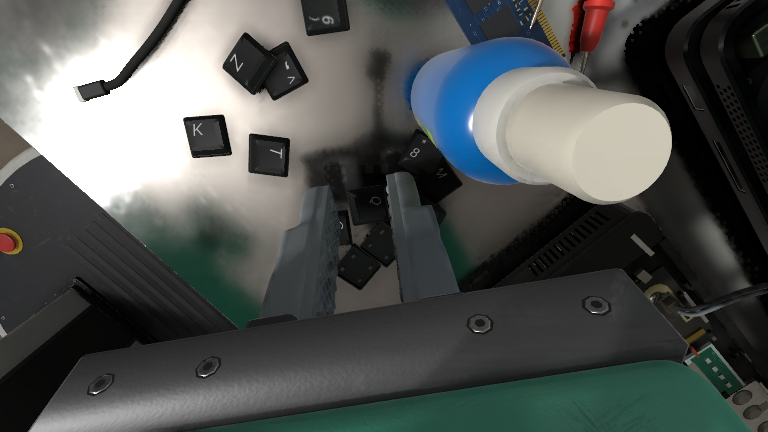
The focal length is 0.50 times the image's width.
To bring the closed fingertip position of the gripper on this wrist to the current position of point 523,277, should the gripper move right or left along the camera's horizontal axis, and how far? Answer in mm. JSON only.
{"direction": "right", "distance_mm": 76}

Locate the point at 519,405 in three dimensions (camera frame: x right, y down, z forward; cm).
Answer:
(1.9, 2.7, 5.7)

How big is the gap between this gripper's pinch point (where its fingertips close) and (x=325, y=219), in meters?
0.03

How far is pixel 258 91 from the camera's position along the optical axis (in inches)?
6.68

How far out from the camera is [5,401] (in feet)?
1.64

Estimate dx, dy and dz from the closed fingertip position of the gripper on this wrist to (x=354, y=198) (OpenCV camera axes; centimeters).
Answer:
(-0.5, -0.2, 1.9)

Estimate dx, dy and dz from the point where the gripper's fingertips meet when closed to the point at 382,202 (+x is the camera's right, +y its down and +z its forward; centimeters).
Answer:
(0.8, 0.0, 2.0)

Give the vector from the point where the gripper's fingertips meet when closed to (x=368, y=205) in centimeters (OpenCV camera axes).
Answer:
(0.2, 0.2, 2.1)

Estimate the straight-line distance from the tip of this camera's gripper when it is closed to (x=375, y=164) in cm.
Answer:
2.5

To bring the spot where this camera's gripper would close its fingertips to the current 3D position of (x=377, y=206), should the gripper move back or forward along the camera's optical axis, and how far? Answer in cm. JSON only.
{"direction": "forward", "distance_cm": 2.1}

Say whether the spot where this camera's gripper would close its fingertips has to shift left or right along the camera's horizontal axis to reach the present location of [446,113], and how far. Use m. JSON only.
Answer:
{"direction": "right", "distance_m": 0.024}

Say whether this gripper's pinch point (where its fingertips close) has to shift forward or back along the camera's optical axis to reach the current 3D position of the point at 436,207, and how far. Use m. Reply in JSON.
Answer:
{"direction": "forward", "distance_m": 0.020}

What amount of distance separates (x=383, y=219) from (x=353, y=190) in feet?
0.07

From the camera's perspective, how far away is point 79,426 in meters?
0.07

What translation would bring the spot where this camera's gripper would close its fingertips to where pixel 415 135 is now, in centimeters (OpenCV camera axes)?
(2.3, -2.9, 1.0)

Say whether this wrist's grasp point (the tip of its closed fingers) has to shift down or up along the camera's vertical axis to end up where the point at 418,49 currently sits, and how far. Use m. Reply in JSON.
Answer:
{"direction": "up", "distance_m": 0.063}

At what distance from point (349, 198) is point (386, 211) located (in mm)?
18

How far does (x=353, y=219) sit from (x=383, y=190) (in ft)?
0.07

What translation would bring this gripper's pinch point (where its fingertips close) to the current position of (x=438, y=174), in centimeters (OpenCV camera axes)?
(3.4, -1.2, 1.6)

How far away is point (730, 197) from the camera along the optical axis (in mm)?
190
